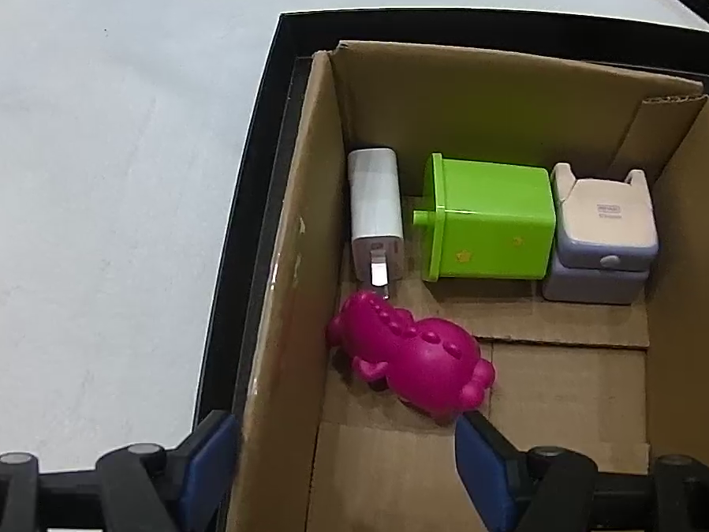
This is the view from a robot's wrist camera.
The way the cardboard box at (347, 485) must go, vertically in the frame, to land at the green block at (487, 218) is up.
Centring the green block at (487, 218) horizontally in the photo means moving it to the left.
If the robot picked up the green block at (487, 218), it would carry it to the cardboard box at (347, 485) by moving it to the left in the frame.
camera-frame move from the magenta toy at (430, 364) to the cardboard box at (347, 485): 31 mm to the left, 52 mm down and 12 mm forward
